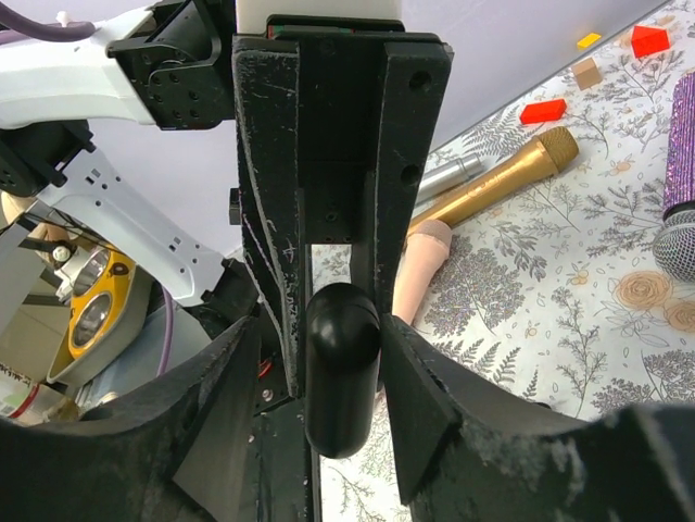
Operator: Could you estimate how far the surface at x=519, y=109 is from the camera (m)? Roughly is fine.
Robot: 0.67 meters
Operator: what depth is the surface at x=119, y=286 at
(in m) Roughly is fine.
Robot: 0.97 meters
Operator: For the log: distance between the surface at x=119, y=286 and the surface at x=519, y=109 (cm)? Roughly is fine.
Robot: 83 centimeters
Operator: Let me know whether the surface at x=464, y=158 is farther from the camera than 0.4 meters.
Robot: yes
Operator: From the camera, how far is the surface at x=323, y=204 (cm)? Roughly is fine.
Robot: 21 centimeters
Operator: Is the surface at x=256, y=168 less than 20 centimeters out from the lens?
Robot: yes
